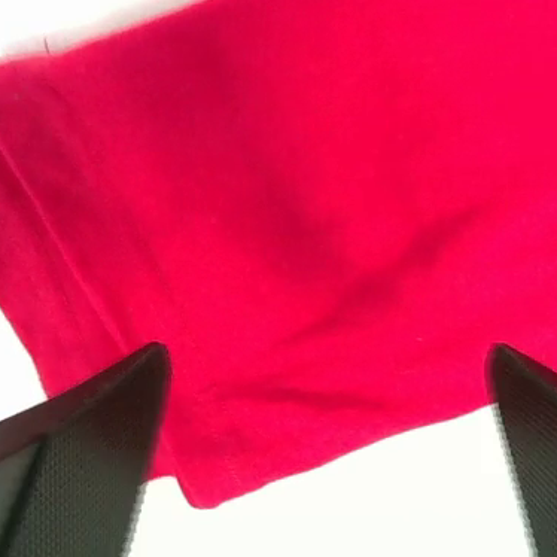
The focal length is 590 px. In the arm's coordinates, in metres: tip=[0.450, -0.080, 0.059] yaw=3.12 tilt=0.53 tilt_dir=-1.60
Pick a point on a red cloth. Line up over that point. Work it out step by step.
Red cloth: at (408, 152)
Going straight down, the gripper lands at: (326, 297)
Offset right in the image ≈ 0.024 m
Offset up in the image ≈ 0.047 m
Image right, in the arm's axes = (cos(yaw), sin(yaw)) = (cos(3.12), sin(3.12)) = (-1.000, 0.022)
Image up, in the arm's axes = (-sin(yaw), cos(yaw)) = (-0.022, -1.000)
Move = offset right × image right + offset up × image up = 0.024 × (-1.000, 0.022) + 0.047 × (-0.022, -1.000) = (-0.025, -0.046) m
New position = tip + move = (0.450, -0.080) + (-0.025, -0.046) = (0.425, -0.126) m
Distance to move = √((-0.025)² + (-0.046)²) = 0.052 m
Already lined up (within 0.02 m)? 0.052 ≥ 0.02, so no
